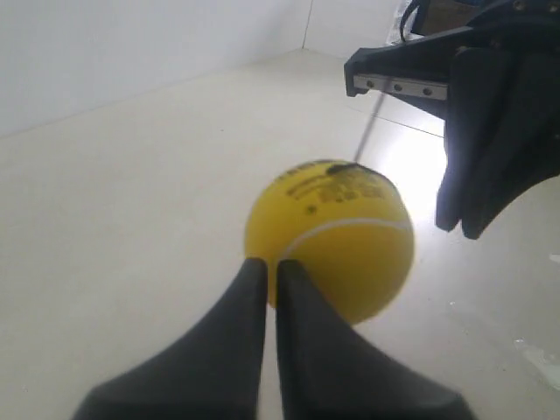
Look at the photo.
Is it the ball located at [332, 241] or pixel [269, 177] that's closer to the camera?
the ball located at [332, 241]
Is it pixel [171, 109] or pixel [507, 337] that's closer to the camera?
pixel [507, 337]
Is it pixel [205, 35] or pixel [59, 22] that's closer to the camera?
pixel [59, 22]
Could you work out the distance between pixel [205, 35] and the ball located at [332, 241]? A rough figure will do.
74 cm
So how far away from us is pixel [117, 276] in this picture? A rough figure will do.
36 cm
